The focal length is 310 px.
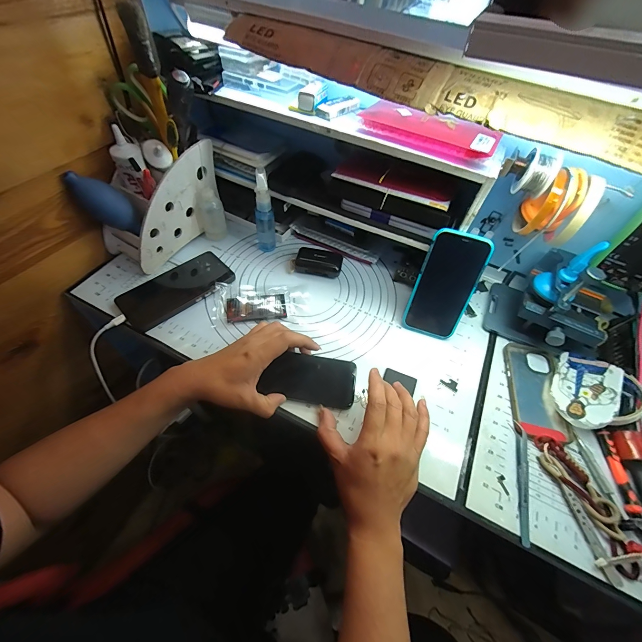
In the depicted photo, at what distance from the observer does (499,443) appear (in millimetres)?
375

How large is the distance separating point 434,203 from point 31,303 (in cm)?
56.0

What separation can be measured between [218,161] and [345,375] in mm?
408

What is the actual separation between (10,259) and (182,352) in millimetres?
232

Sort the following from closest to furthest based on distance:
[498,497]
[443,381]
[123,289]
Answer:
[498,497], [443,381], [123,289]

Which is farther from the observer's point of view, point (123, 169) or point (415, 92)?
point (123, 169)

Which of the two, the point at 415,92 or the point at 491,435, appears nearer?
the point at 415,92

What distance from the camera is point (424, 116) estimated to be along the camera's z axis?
14.54 inches

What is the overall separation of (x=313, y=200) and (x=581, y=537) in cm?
52.7

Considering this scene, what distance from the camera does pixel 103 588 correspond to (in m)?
0.472

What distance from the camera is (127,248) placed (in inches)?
19.82

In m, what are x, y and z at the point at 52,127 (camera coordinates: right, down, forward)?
(-0.316, -0.228, 0.359)

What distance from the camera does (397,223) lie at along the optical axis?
44.6cm

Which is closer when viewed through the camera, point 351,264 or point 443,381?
point 443,381

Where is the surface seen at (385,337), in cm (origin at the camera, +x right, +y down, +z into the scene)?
(9.7, 2.5, 45.5)

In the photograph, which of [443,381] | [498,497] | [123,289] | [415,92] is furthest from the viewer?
[123,289]

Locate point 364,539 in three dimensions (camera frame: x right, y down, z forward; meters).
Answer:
(0.041, 0.210, 0.294)

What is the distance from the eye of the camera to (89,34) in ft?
1.155

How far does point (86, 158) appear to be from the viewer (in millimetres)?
401

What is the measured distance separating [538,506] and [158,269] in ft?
1.966

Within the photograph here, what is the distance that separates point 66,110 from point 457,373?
592mm

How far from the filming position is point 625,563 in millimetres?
309

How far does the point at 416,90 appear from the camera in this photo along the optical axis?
0.283 m
